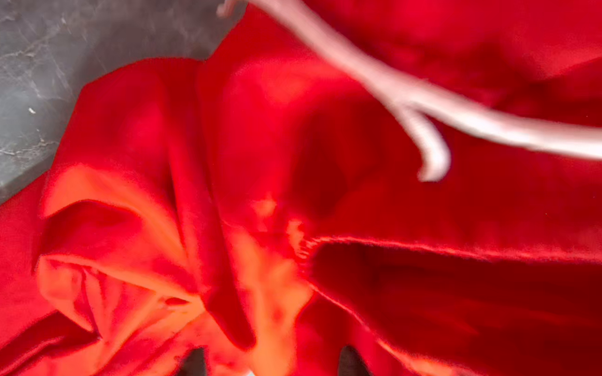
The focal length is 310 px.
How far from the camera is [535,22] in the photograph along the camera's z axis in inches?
3.26

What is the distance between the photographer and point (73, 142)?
0.492ft

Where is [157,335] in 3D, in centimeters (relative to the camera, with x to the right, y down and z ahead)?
(-10.6, 10.1, 22.3)

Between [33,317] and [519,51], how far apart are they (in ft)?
0.868

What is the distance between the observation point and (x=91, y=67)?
0.608 ft

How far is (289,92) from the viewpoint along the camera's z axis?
0.122 m

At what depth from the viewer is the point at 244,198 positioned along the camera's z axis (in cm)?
12.7

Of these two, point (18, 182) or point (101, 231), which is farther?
point (18, 182)

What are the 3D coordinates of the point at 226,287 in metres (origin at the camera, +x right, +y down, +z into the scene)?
(-0.038, 0.046, 0.154)

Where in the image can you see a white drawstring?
[458, 121]

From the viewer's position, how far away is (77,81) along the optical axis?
184 mm

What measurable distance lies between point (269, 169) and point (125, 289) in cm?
12.7

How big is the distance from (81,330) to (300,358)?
140mm

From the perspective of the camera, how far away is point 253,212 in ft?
0.418

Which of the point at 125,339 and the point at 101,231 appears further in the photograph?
the point at 125,339

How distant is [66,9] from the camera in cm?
17.5

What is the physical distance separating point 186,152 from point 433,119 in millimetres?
111

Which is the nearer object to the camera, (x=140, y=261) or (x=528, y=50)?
(x=528, y=50)
